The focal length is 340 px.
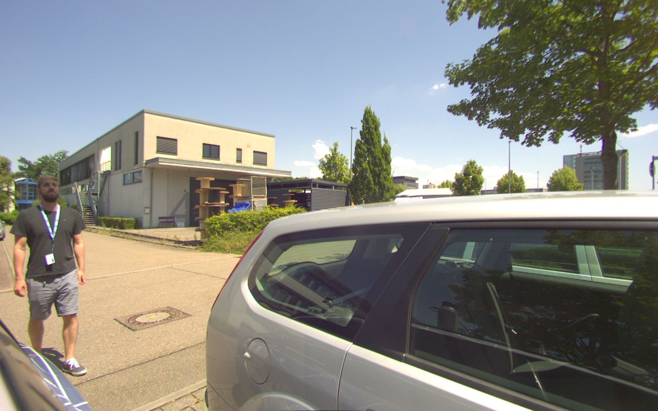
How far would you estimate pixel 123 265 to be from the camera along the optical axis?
9.48 meters

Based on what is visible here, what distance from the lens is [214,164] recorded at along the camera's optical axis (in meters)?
30.8

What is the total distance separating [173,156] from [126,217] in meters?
6.99

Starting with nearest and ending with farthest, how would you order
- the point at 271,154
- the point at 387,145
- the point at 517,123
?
the point at 517,123 < the point at 387,145 < the point at 271,154

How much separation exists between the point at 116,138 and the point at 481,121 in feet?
109

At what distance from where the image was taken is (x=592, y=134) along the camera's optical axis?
7927 millimetres

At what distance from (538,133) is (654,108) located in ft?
8.70

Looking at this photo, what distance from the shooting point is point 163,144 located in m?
27.9

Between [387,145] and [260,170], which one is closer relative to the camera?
[387,145]

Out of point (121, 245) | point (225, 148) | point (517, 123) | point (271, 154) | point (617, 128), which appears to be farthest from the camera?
point (271, 154)

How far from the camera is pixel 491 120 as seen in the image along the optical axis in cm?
1030

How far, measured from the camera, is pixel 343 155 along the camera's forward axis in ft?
117

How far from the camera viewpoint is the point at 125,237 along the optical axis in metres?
21.2

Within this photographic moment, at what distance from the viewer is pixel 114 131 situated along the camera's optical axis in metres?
33.0

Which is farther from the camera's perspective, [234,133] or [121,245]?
[234,133]

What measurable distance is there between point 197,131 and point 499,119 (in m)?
25.6

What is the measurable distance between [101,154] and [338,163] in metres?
26.5

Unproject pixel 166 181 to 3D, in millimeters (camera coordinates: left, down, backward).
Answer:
(12878, -1846, -27953)

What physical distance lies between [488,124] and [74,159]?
185 ft

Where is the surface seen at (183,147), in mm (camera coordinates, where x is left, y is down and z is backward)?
(11847, -4675, -28915)

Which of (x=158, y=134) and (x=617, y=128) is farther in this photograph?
(x=158, y=134)

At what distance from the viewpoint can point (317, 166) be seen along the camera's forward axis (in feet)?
117

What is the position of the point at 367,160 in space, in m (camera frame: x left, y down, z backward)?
(-3.52, -3.41, -27.35)
